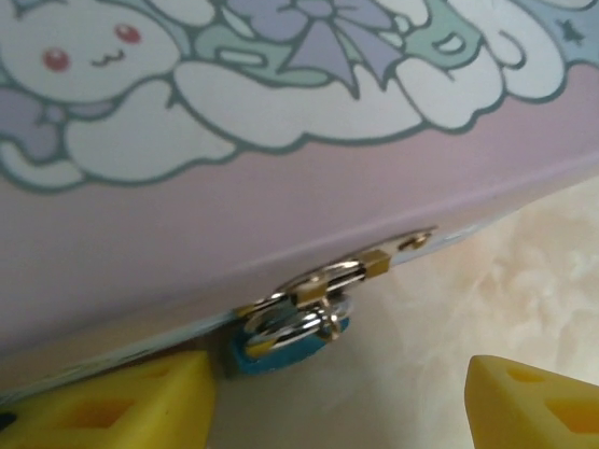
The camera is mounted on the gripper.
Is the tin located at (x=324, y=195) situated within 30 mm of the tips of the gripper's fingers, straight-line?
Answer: no
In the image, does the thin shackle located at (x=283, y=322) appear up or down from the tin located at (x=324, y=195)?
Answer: down
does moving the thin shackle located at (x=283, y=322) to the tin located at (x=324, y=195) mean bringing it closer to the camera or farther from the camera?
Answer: closer
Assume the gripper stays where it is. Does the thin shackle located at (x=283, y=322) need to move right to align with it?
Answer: yes
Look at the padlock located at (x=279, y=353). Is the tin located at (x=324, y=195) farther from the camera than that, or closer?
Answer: closer
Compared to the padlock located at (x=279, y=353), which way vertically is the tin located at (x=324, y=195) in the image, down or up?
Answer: up
